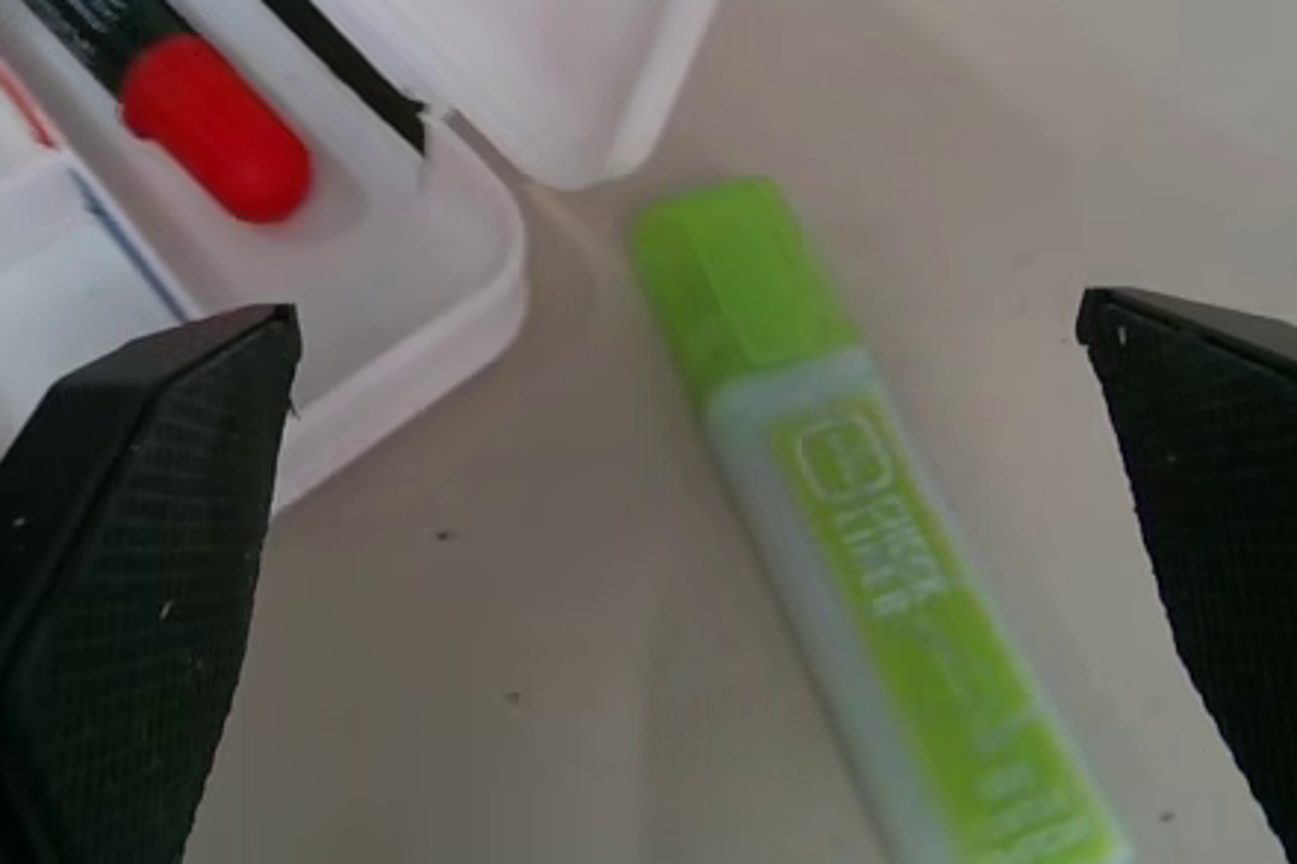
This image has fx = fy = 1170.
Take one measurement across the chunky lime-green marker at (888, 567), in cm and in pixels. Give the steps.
Actual span ≈ 2.5 cm
Edges: (791, 618), (953, 534)
Apparent span = sqrt((953 - 791)^2 + (618 - 534)^2) = 182 px
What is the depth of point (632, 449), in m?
0.177
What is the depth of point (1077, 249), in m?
0.203
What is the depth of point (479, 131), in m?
0.204
